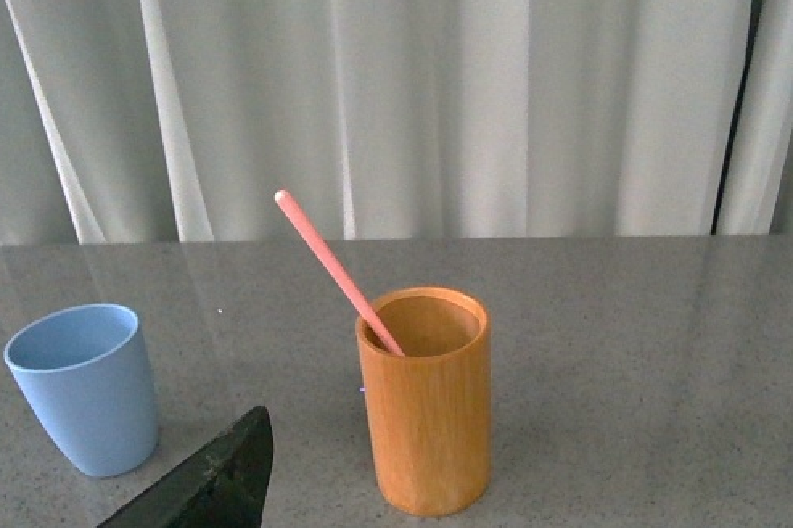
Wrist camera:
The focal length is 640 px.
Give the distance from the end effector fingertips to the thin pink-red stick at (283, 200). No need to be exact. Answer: approx 0.25 metres
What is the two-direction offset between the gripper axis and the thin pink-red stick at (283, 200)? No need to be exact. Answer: It's 0.10 metres left and 0.06 metres down.
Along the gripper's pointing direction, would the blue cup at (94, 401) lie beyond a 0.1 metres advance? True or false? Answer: True
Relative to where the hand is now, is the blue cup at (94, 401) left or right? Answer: Easy: left.
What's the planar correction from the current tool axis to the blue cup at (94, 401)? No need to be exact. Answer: Move 0.25 metres left and 0.20 metres down.
